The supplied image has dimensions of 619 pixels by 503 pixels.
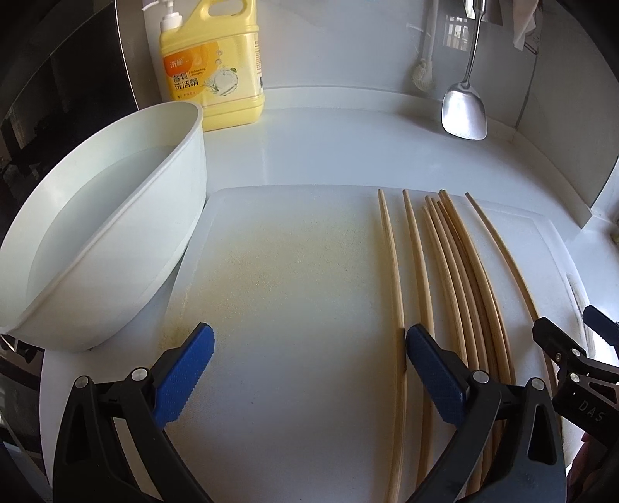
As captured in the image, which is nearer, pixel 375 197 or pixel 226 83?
pixel 375 197

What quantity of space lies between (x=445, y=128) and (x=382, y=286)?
1.067ft

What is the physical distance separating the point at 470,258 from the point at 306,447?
0.150 meters

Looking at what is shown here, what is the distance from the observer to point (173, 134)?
0.217 metres

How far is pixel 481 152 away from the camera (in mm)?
280

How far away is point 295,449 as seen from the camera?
84 millimetres

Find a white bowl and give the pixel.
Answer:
(97, 248)

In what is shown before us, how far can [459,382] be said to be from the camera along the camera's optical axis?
0.199 feet

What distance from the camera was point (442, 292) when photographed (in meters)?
0.129

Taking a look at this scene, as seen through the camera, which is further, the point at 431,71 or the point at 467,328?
the point at 431,71

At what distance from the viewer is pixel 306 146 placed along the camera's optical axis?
25.1 cm

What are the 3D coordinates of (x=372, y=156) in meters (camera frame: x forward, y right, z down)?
(0.238, 0.069, -0.112)

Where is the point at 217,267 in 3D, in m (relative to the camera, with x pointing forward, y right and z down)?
(0.144, -0.059, 0.006)

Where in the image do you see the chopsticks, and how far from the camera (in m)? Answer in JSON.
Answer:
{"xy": [460, 294], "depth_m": 0.122}

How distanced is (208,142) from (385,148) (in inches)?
9.13

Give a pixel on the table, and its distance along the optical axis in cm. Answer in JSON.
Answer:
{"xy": [329, 155], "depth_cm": 23.7}

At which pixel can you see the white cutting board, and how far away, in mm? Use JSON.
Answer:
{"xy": [294, 279], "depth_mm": 139}

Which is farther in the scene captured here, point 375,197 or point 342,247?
point 375,197

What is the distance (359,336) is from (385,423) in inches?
1.92

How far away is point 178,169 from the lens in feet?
0.379

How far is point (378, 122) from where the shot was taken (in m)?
0.307
